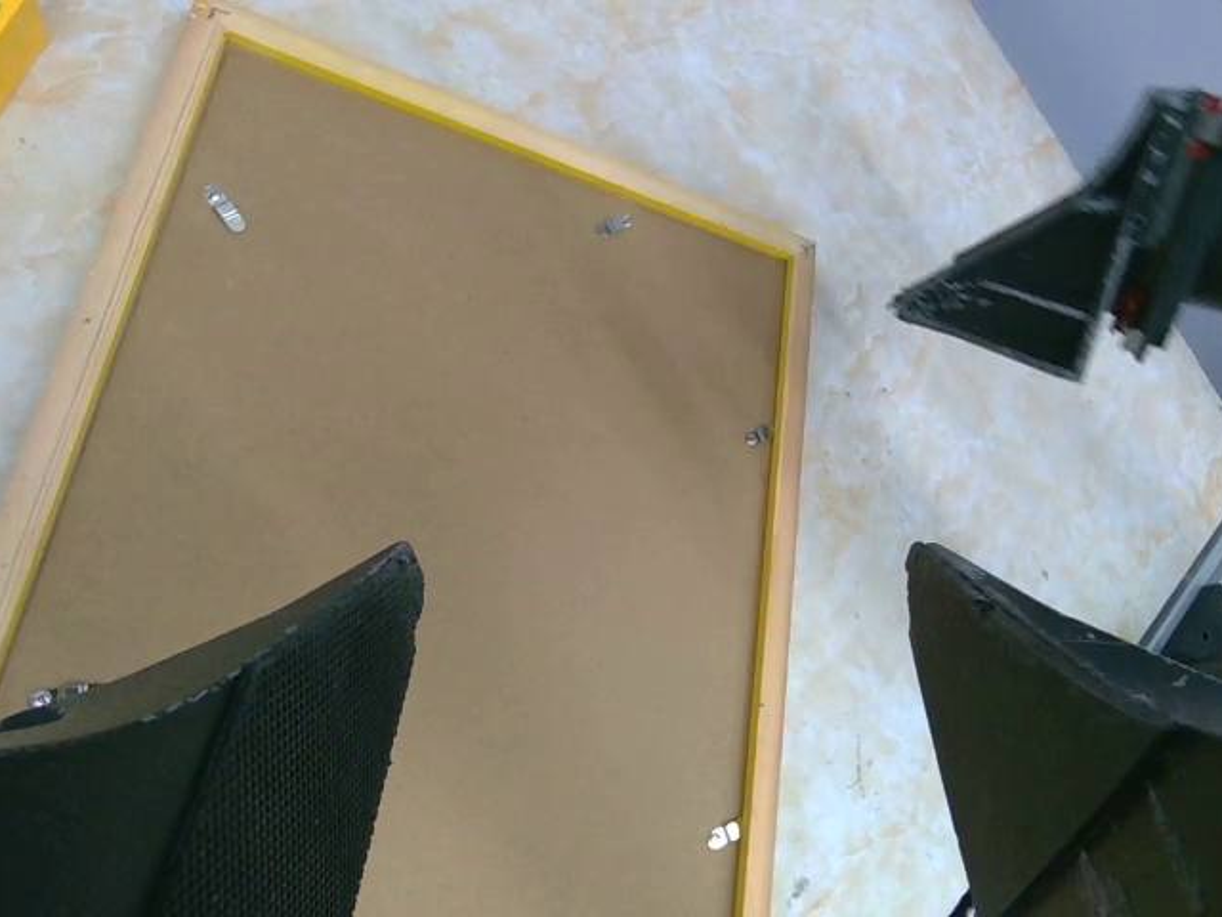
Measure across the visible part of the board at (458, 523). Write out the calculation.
Real size ≈ 35.0 cm
Opposite edges: (58, 366), (785, 651)
Size in pixels = √((785 - 58)² + (651 - 366)²) = 781 px
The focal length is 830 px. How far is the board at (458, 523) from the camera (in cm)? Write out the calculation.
Depth = focal length × real size / size in pixels = 830 × 35.0 / 781 = 37.2 cm
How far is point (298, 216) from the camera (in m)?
0.379
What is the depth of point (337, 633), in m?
0.109
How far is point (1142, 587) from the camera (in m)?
0.579
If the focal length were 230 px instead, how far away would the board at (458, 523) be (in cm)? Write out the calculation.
Depth = focal length × real size / size in pixels = 230 × 35.0 / 781 = 10.3 cm
